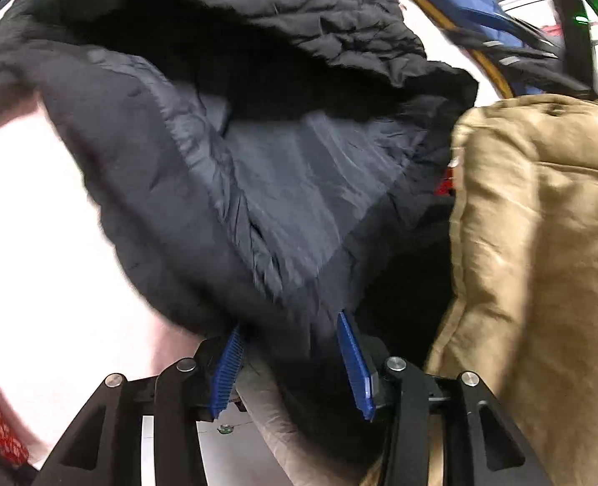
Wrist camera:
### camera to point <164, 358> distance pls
Approximately 178 millimeters

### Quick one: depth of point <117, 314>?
Approximately 159 millimeters

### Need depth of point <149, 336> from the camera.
Approximately 173 millimeters

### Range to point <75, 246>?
Approximately 141 millimeters

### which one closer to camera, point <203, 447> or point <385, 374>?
Point <385, 374>

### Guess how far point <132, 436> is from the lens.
Approximately 47 millimeters

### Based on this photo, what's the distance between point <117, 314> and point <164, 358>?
Approximately 54 millimeters

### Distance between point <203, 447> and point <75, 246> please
Approximately 744 millimeters

